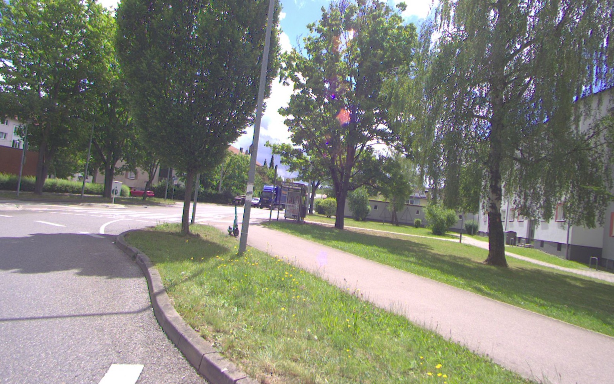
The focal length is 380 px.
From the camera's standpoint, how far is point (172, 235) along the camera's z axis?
11511mm

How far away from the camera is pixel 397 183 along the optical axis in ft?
86.9

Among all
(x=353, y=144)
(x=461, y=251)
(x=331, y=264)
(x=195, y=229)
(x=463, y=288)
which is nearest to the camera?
(x=463, y=288)

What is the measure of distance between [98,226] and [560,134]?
17785mm

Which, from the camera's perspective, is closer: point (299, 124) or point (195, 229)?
point (195, 229)

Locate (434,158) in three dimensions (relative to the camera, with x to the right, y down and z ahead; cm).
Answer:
(555, -141, 1643)

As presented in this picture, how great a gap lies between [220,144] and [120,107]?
2764 centimetres

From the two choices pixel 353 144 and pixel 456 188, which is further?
pixel 353 144

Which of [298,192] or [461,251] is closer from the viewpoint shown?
[461,251]

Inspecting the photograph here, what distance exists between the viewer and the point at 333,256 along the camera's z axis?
10.9 meters

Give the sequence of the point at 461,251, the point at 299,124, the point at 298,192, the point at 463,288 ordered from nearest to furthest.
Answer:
1. the point at 463,288
2. the point at 461,251
3. the point at 299,124
4. the point at 298,192

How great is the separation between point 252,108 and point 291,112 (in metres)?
13.9

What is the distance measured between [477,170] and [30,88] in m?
31.6

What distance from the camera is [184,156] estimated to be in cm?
1109

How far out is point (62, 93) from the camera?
29.9m

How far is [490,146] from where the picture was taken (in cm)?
1702

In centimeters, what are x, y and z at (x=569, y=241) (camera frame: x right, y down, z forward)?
(1722, 307, 2439)

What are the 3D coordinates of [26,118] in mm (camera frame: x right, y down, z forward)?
(-19398, -4901, 26981)

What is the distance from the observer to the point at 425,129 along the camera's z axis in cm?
1750

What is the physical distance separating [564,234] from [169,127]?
26.4 metres

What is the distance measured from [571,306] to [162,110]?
1071 centimetres

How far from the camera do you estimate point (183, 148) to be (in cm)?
1120

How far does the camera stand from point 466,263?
49.0 feet
